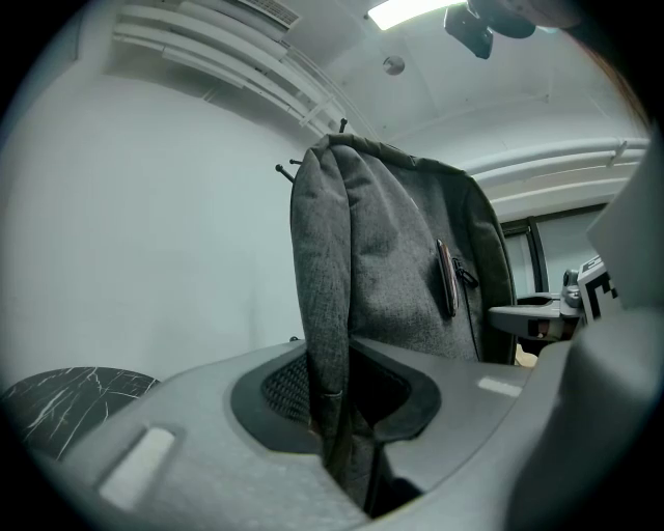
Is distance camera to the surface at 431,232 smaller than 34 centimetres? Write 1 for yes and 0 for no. 1
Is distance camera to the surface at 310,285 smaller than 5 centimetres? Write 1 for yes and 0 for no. 0
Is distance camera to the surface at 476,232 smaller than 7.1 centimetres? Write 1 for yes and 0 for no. 0
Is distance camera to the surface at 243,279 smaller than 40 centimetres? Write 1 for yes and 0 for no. 0
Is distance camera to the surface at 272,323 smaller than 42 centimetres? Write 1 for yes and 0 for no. 0
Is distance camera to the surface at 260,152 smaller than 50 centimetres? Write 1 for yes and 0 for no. 0
